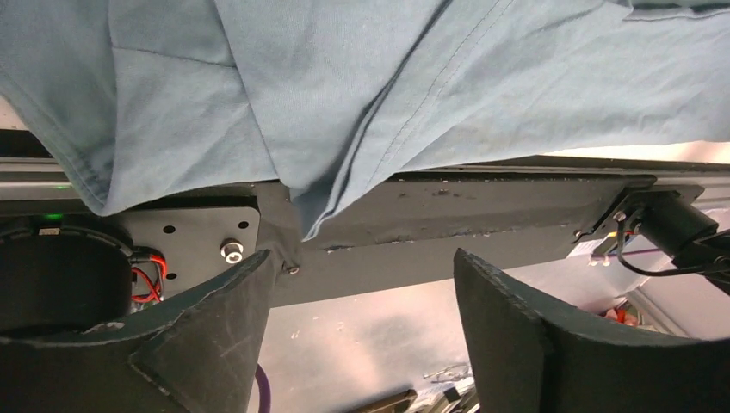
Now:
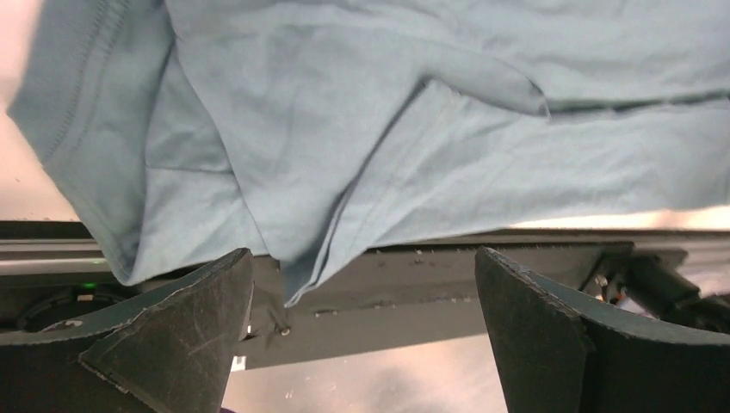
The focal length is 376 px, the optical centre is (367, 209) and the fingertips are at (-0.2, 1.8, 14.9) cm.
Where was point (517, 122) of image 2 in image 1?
[597, 12]
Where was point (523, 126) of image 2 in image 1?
[602, 19]
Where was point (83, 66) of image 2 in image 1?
out of view
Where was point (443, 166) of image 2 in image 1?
[497, 70]
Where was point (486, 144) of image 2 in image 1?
[554, 41]
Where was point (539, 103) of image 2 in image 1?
out of view
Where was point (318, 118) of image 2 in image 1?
out of view
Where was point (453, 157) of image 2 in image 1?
[510, 58]
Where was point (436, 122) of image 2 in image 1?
[498, 7]
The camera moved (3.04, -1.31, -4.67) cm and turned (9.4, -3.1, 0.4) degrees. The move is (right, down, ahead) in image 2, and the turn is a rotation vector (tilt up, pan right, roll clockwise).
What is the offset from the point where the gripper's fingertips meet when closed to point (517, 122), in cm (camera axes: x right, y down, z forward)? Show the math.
Same point in image 1: (597, 12)
Lens distortion: small
Without the rotation = (597, 12) rotated by (-9.4, 3.1, -0.4) degrees = (607, 78)
Disparity in x = 607 - 517 = 90 px
Pixels from centre = 607 - 367 = 240 px
Depth = (focal length · move right - pixels from centre · move ahead) / disparity = (376 · 3.04 - 240 · (-4.67)) / 90 = (1143.04 - (-1120.8)) / 90 = 2263.84 / 90 = 25.2 cm
Right of the camera ≈ 10.2 cm
Down from the camera ≈ -5.9 cm
From the fingertips = (right, down, depth) - fingertips = (10.2, -5.9, 25.2) - (-0.2, 1.8, 14.9) = (10.4, -7.7, 10.3) cm
Is that point where the fingertips would close? no
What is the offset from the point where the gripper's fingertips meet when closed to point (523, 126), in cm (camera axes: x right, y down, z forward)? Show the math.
Same point in image 1: (602, 19)
Lens distortion: small
Without the rotation = (602, 19) rotated by (-9.4, 3.1, -0.4) degrees = (613, 84)
Disparity in x = 613 - 523 = 90 px
Pixels from centre = 613 - 367 = 246 px
Depth = (focal length · move right - pixels from centre · move ahead) / disparity = (376 · 3.04 - 246 · (-4.67)) / 90 = (1143.04 - (-1148.82)) / 90 = 2291.86 / 90 = 25.5 cm
Right of the camera ≈ 10.7 cm
Down from the camera ≈ -5.7 cm
From the fingertips = (right, down, depth) - fingertips = (10.7, -5.7, 25.5) - (-0.2, 1.8, 14.9) = (10.9, -7.5, 10.6) cm
Is that point where the fingertips would close? no
